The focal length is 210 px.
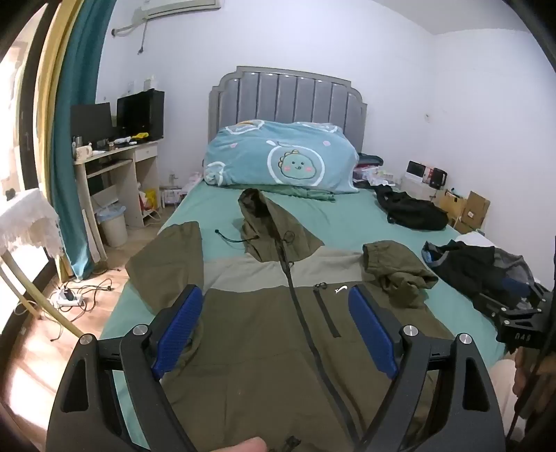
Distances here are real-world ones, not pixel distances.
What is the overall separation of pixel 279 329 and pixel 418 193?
235.3 centimetres

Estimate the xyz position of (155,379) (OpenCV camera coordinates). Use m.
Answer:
(-0.038, 0.049, 0.047)

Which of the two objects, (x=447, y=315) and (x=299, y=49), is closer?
(x=447, y=315)

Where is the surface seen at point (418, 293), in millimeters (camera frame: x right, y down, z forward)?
(357, 164, 424)

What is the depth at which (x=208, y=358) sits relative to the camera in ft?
1.02

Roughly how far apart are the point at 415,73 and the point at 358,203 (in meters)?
2.10

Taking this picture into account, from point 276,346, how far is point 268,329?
4.4 cm

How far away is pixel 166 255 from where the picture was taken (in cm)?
53.3

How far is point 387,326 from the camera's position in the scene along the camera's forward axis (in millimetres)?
72

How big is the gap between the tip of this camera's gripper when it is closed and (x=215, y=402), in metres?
0.27

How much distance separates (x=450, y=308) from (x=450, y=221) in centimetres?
183.2

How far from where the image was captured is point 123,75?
127.0cm

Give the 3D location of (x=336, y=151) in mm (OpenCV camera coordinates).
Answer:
(392, -487, 1251)

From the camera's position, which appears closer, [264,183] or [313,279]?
[313,279]

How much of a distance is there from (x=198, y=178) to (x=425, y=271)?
183.5 cm

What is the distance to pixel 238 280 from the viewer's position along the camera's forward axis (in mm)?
513

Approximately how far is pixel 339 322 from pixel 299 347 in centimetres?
11.1

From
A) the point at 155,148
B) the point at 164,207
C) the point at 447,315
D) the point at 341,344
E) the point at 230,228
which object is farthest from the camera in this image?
the point at 164,207

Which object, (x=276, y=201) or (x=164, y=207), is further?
(x=164, y=207)

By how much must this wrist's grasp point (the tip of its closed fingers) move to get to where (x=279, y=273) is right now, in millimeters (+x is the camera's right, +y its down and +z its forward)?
(11, 86, 421)

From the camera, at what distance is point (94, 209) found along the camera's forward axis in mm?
1177

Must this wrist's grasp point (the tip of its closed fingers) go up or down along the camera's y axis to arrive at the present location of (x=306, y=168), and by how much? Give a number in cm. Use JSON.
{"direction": "up", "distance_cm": 36.1}

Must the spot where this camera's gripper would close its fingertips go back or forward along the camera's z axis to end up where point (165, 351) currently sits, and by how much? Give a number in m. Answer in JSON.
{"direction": "back", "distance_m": 0.067}

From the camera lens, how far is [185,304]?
0.09 m

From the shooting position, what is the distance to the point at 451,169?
5.884 feet

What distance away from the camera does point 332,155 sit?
1223 mm

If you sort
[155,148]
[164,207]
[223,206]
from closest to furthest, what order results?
[223,206] → [155,148] → [164,207]
